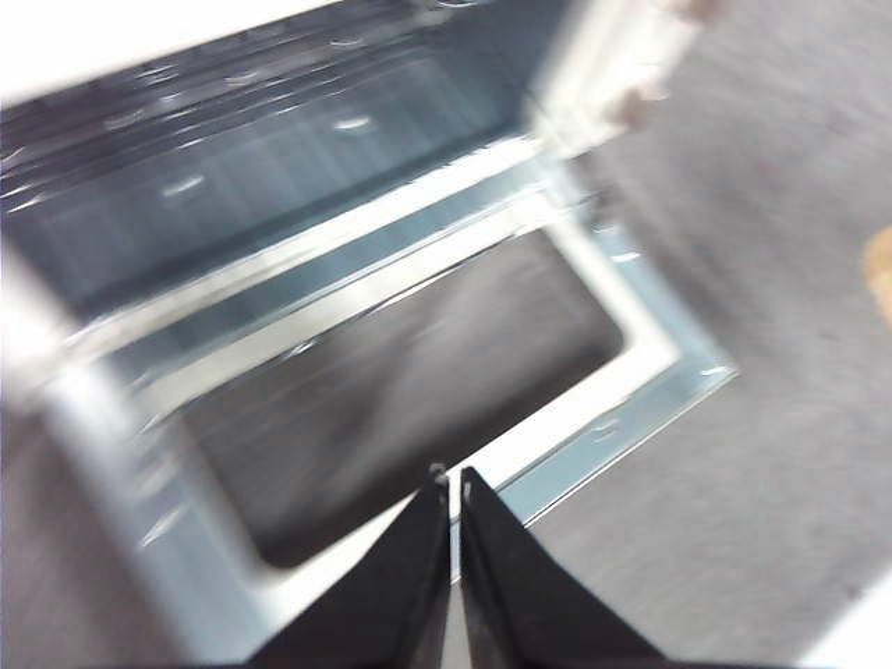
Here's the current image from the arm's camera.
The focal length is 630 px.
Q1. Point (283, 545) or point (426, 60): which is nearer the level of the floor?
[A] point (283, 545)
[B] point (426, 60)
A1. A

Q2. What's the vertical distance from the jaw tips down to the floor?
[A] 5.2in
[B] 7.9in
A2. B

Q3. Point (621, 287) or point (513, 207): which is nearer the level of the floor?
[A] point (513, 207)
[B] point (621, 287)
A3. A

